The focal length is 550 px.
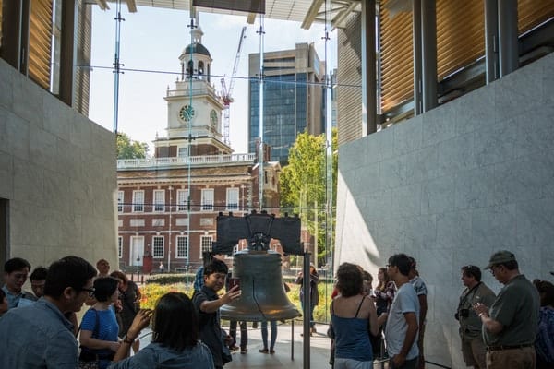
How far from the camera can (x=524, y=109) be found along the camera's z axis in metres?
5.82

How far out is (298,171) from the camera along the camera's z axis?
1283cm

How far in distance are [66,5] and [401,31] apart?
5880 millimetres

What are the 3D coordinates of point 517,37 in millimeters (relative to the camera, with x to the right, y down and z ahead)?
(2876, -1761, 6602)

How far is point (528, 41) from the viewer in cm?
668

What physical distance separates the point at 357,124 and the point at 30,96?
6.65 m

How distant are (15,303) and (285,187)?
9155mm

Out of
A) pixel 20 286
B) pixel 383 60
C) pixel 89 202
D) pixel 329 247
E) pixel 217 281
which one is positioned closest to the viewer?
pixel 217 281

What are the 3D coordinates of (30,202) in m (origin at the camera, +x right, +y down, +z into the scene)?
(-3.11, 0.23, 6.97)

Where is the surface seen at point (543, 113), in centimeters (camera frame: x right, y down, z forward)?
(268, -71, 555)

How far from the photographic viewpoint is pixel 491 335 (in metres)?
3.78

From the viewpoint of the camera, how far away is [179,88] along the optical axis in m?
12.1

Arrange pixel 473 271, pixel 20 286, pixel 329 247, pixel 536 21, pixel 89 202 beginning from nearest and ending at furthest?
1. pixel 20 286
2. pixel 473 271
3. pixel 536 21
4. pixel 89 202
5. pixel 329 247

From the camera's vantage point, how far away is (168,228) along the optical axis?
11906mm

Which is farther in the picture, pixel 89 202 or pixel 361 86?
pixel 361 86

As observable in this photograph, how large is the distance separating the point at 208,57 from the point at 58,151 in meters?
5.29

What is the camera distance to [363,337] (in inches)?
142

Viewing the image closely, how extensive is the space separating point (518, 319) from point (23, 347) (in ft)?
10.0

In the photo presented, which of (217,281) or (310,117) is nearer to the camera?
(217,281)

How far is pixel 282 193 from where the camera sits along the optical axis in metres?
12.8

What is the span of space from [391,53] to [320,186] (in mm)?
3900

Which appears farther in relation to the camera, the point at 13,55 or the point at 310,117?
the point at 310,117

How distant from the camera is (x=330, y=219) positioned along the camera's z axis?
502 inches
